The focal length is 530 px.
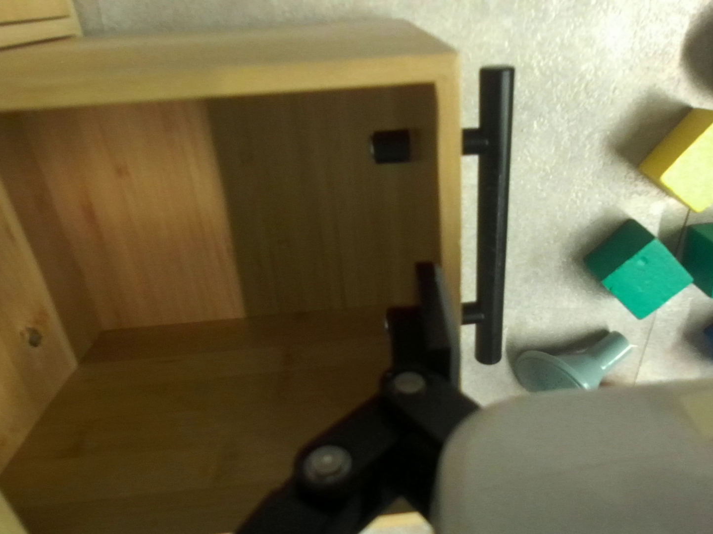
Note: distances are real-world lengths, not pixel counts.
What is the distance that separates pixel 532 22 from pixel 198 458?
9.57 inches

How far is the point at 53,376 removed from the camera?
0.866 feet

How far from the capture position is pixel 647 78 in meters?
0.258

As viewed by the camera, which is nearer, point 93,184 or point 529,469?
point 529,469

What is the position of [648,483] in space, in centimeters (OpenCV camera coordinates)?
(3.7, 2.8, 6.5)

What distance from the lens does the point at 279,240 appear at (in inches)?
11.35

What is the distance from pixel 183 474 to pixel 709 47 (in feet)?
1.012

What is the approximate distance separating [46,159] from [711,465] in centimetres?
28.7

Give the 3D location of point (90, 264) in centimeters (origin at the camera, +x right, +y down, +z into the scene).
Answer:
(-13.9, -0.1, 29.2)

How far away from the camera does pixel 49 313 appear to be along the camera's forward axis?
0.266 m

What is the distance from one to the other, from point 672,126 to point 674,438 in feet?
0.831

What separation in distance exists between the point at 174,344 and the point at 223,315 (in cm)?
3.1

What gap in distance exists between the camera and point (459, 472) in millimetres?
73

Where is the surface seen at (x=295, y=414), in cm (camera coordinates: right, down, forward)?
(-2.6, 6.4, 23.4)

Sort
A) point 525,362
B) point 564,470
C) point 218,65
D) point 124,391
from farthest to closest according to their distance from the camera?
point 525,362
point 124,391
point 218,65
point 564,470

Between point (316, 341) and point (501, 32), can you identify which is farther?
point (316, 341)

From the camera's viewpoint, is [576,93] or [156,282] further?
[156,282]

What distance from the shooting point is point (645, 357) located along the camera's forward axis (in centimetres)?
34.0

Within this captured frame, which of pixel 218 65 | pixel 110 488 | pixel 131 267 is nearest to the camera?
pixel 218 65

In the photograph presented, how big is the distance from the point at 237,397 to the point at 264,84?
0.167 metres

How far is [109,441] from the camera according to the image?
23.1 cm

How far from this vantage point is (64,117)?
0.840 feet

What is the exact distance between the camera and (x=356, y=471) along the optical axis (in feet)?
0.320
